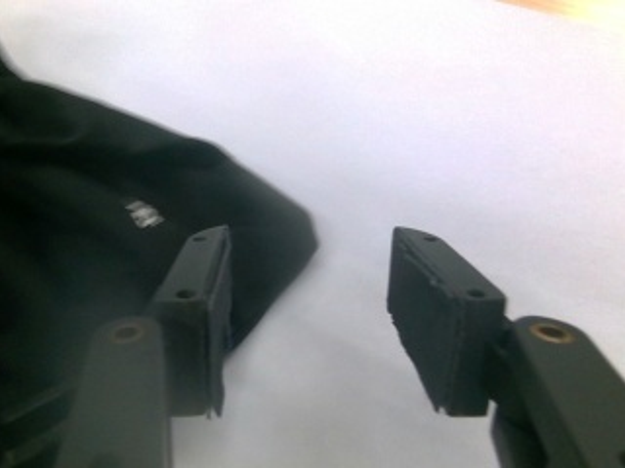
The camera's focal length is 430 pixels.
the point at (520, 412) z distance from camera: 0.066 m.
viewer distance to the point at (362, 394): 0.131 m.
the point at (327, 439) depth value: 0.123 m.
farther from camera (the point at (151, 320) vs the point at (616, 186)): The point at (616, 186).
